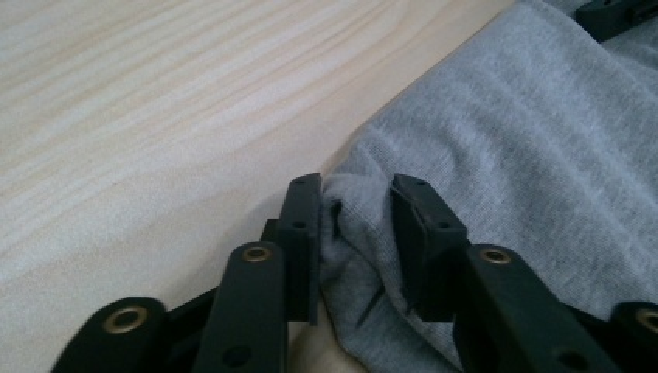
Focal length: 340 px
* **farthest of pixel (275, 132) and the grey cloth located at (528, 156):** Pixel (275, 132)
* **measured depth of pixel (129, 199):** 10 centimetres
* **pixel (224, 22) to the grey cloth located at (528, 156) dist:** 13 centimetres
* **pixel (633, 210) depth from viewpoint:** 11 centimetres
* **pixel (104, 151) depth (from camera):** 11 centimetres
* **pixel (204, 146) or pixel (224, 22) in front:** Pixel (204, 146)
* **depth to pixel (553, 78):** 14 centimetres
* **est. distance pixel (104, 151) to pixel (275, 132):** 6 centimetres
